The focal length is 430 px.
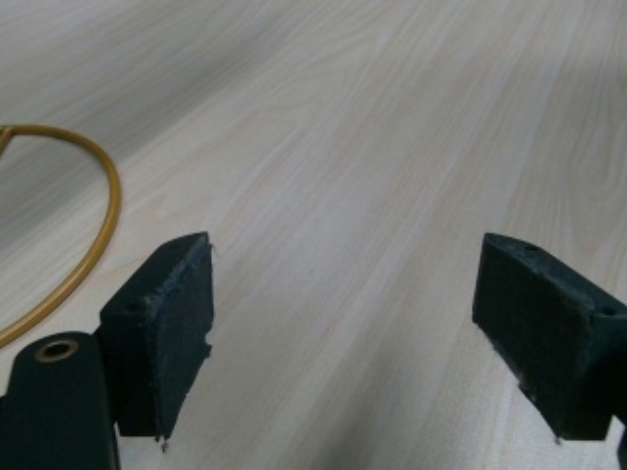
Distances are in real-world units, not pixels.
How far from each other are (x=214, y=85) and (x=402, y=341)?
0.210 m

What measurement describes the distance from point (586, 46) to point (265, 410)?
340 mm

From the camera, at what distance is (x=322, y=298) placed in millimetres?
178

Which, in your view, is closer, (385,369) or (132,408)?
(132,408)

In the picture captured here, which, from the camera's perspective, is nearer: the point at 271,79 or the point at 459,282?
the point at 459,282

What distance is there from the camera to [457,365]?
160 mm

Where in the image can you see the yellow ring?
(40,294)

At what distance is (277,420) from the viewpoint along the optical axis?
0.147 meters

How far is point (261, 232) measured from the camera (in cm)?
20.2

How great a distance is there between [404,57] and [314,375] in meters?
0.240

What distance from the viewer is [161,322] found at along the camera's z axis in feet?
0.233

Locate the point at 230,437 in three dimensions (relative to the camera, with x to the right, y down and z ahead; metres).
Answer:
(-0.028, 0.069, 0.143)

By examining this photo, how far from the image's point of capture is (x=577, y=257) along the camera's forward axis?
0.191 metres

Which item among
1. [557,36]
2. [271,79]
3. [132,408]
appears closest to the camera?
[132,408]

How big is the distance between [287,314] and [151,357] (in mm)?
106

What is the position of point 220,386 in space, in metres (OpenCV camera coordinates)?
(-0.034, 0.055, 0.155)

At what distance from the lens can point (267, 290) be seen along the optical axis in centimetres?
18.1

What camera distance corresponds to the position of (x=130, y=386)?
0.071 m
